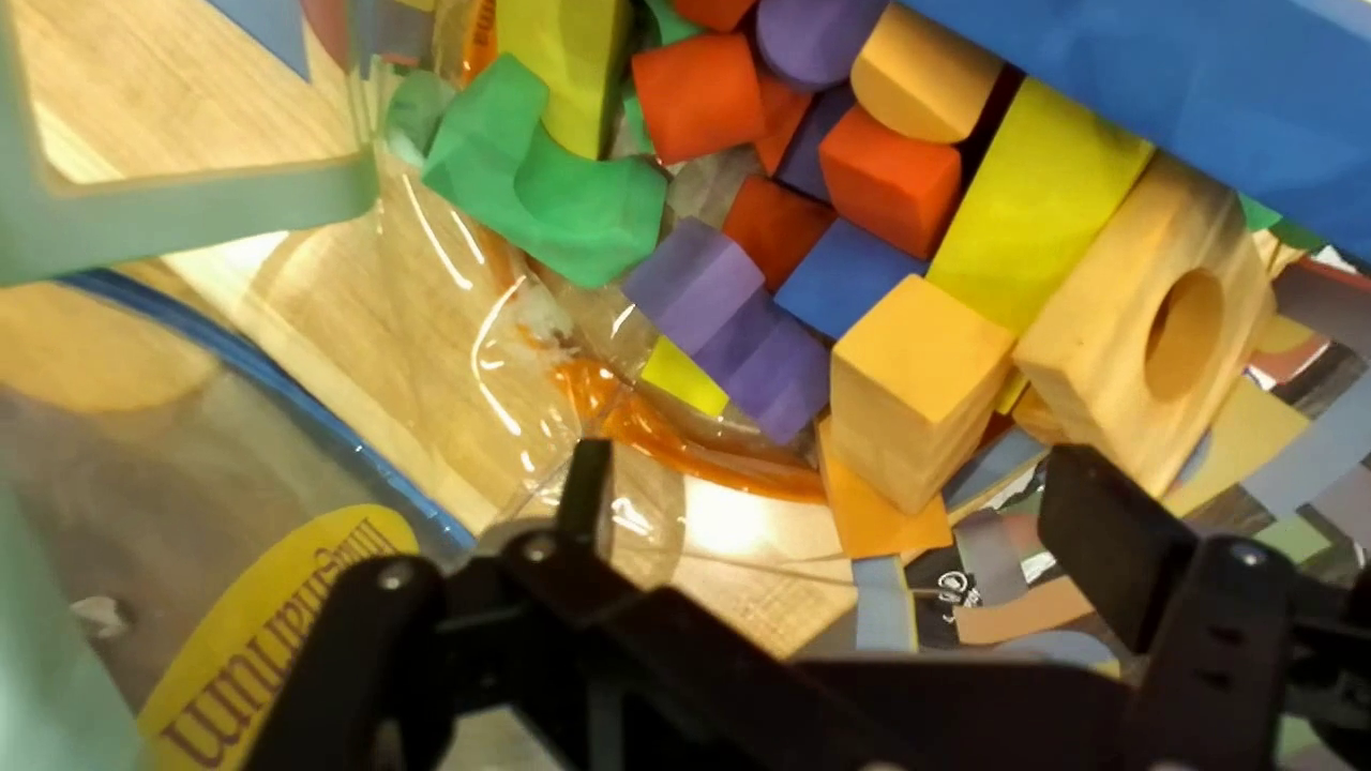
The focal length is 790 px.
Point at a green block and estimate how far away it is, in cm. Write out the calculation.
Location: (573, 207)
Opposite edges: (450, 105), (644, 257)
Size in pixels = √((644 − 450)² + (257 − 105)²) = 246 px
Real size ≈ 8.2 cm
Distance = focal length × real size / size in pixels = 790 × 8.2 / 246 = 26.3 cm
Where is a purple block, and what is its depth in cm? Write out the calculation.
Location: (697, 280)
Opposite edges: (652, 322), (733, 242)
Size in pixels = √((733 − 652)² + (322 − 242)²) = 114 px
Real size ≈ 3.6 cm
Distance = focal length × real size / size in pixels = 790 × 3.6 / 114 = 24.9 cm
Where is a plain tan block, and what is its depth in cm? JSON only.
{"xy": [921, 357], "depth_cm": 21.6}
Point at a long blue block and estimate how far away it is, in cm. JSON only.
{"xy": [1225, 76], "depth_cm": 17.2}
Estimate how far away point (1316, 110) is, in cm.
16.7
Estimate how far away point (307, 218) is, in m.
0.179
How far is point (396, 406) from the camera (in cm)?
35.0
